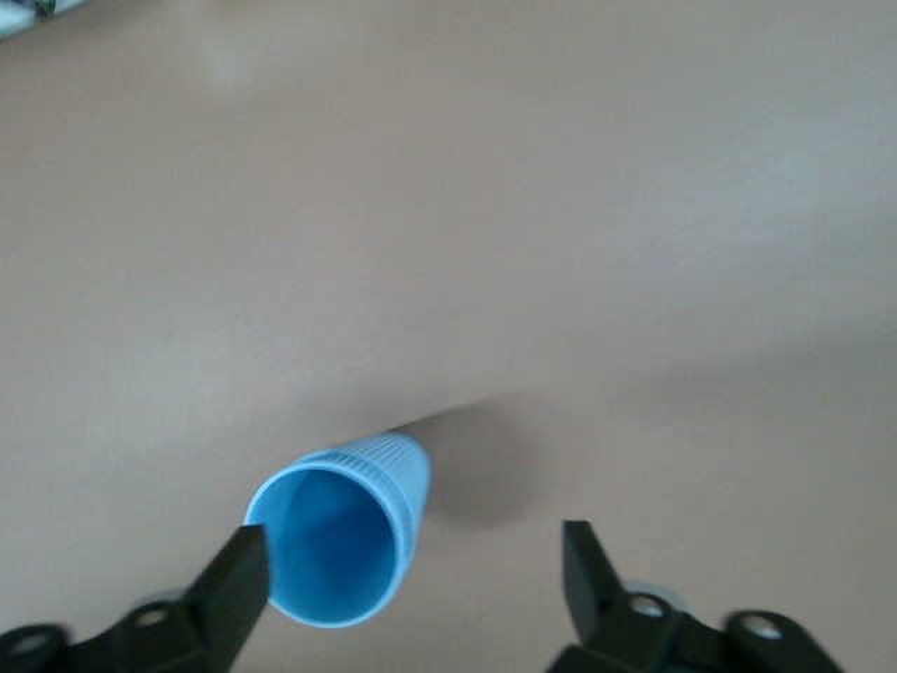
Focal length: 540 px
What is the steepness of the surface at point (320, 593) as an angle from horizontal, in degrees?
87

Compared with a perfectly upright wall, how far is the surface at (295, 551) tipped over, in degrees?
3

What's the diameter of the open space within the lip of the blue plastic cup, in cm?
7.2

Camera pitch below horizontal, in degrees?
80

